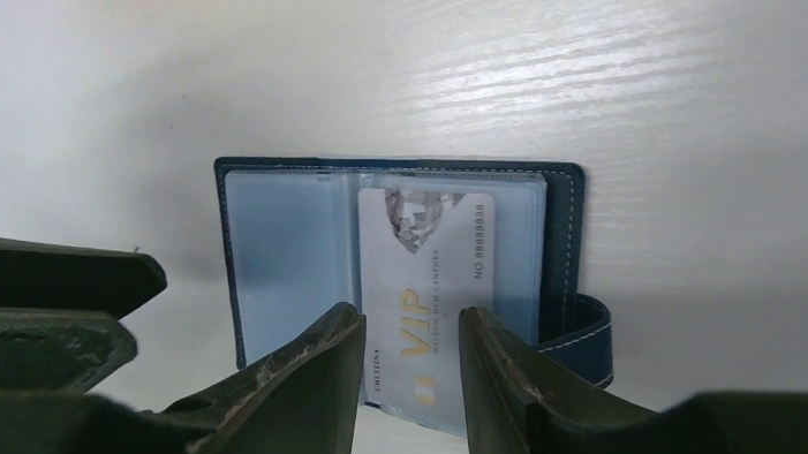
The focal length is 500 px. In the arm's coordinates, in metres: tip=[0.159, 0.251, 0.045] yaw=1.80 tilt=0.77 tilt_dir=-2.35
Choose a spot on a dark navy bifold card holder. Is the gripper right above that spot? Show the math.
Dark navy bifold card holder: at (287, 197)
Going straight down, the gripper lands at: (453, 288)
Offset right in the image ~ -0.077 m
Offset up in the image ~ 0.027 m
Image right, in the arm's axes = (cos(yaw), sin(yaw)) = (cos(1.80), sin(1.80)) = (-0.227, 0.974)
Image up, in the arm's axes = (-sin(yaw), cos(yaw)) = (-0.974, -0.227)
Move = offset right * image right + offset up * image up = -0.077 * (-0.227, 0.974) + 0.027 * (-0.974, -0.227) = (-0.009, -0.081) m
New position = tip + move = (0.159, 0.251) + (-0.009, -0.081) = (0.150, 0.170) m
Distance to move = sqrt((-0.009)**2 + (-0.081)**2) = 0.081 m
Lined up (within 0.02 m)? 0.081 >= 0.02, so no
